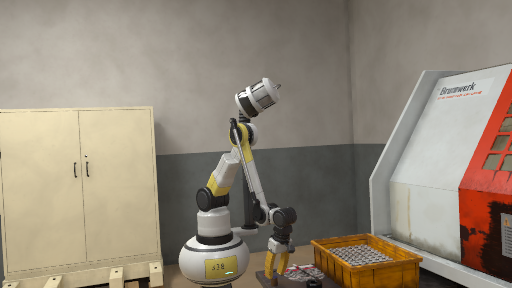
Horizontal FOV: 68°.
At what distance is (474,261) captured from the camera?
138.8 centimetres

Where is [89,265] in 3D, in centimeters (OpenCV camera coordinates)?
(-139.2, 101.6, 320.4)

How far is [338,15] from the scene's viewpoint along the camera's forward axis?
15.032ft

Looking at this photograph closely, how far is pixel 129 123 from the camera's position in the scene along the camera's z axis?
329.0cm

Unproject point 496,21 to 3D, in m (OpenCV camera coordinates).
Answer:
(1.740, -0.886, 2.772)

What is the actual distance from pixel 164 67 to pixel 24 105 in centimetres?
134.7

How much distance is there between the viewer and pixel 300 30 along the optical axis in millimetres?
4432

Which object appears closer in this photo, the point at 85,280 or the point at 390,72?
the point at 85,280

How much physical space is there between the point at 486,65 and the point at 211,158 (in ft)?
8.658

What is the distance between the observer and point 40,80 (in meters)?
3.620

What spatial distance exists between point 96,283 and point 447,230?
9.190 feet

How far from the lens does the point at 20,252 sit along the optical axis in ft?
9.984

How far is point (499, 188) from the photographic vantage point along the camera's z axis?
4.226 feet

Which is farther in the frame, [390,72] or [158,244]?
[390,72]

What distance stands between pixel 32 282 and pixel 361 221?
11.177ft

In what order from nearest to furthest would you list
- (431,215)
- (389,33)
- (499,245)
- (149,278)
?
1. (499,245)
2. (431,215)
3. (149,278)
4. (389,33)

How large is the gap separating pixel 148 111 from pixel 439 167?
2.439 m

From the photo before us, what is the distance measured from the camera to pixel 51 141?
3108mm

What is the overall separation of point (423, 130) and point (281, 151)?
2530 mm

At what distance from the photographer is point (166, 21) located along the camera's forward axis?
397.2 centimetres

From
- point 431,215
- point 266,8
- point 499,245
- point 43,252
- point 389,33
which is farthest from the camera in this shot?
point 266,8

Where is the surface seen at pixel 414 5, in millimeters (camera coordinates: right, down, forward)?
(1469, -1284, 3552)

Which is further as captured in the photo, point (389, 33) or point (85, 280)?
point (389, 33)
